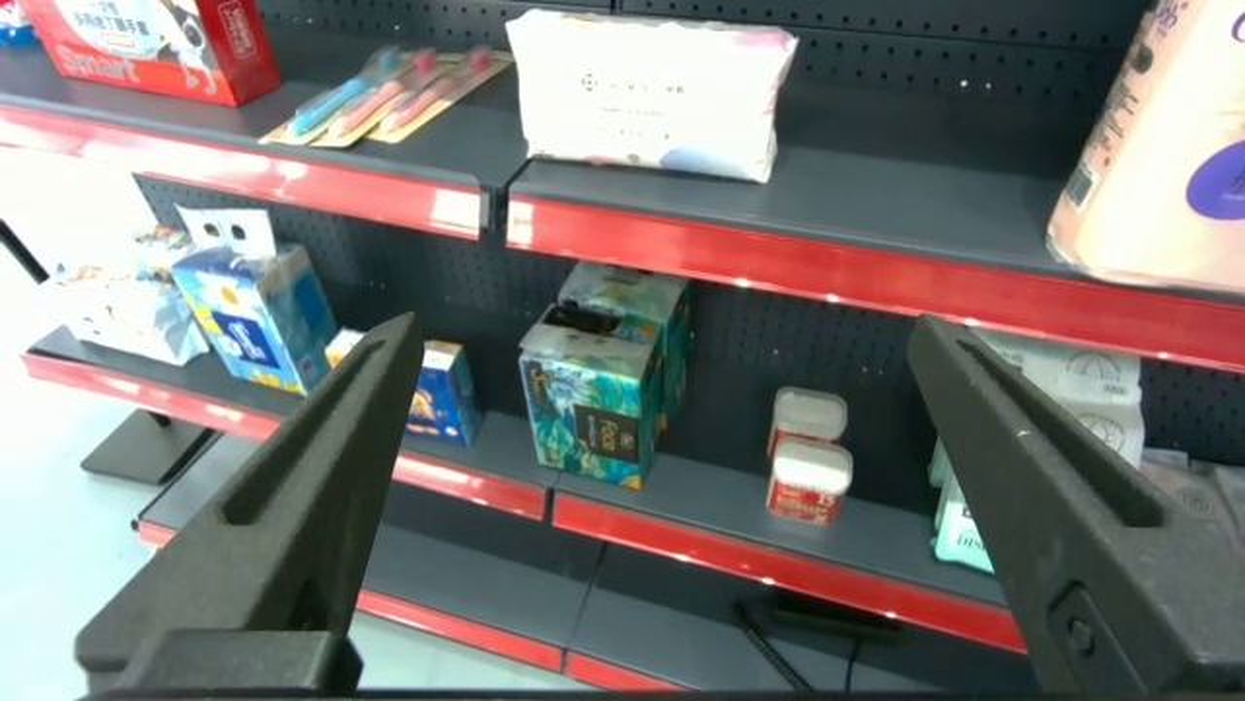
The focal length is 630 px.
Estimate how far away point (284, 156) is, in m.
0.522
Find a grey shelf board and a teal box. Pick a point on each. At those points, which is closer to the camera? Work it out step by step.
Grey shelf board: pixel (469, 148), depth ~ 52.2 cm
Teal box: pixel (257, 300), depth ~ 72.5 cm
Depths: 52.2 < 72.5
Closer: grey shelf board
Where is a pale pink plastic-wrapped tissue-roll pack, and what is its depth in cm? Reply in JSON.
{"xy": [1148, 222], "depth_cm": 36.6}
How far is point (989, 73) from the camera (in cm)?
57.6
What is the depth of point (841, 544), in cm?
69.3
